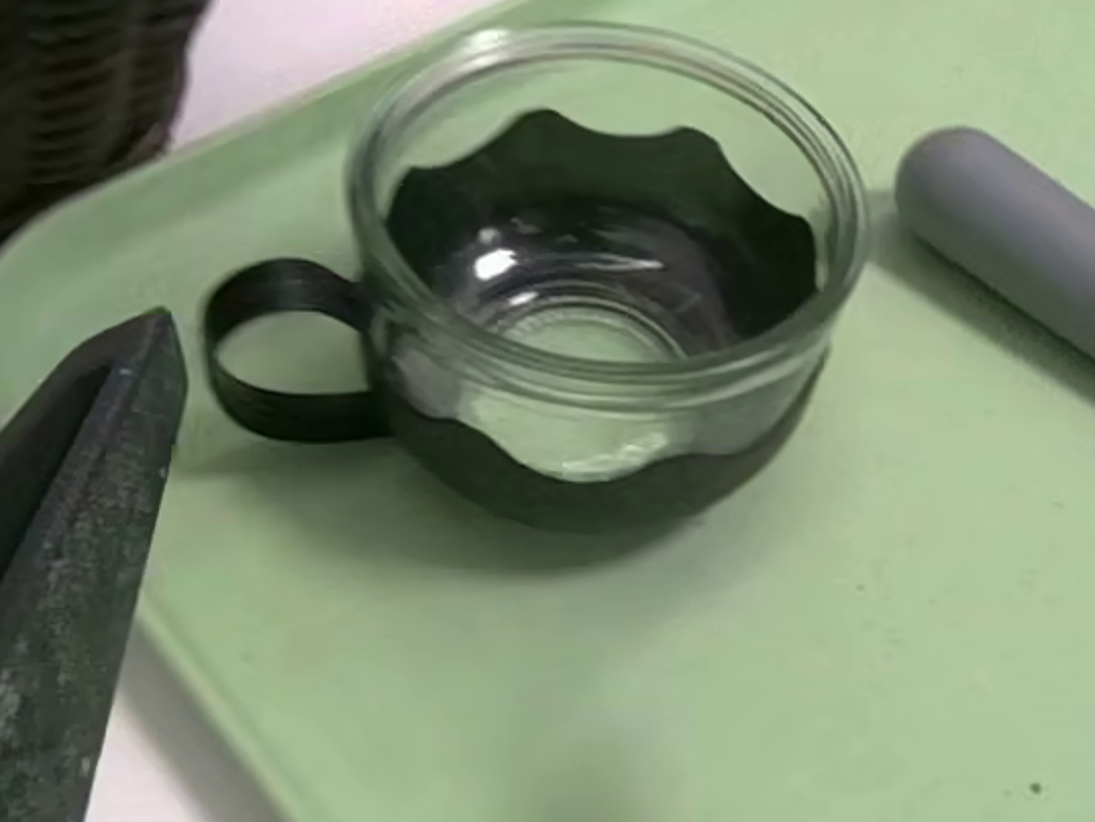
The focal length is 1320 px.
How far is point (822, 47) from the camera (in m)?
0.30
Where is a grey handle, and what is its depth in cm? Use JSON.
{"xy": [994, 215], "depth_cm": 24.0}
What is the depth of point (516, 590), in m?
0.21
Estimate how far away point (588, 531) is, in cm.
20.3
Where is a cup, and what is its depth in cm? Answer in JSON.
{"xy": [604, 188], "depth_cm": 22.7}
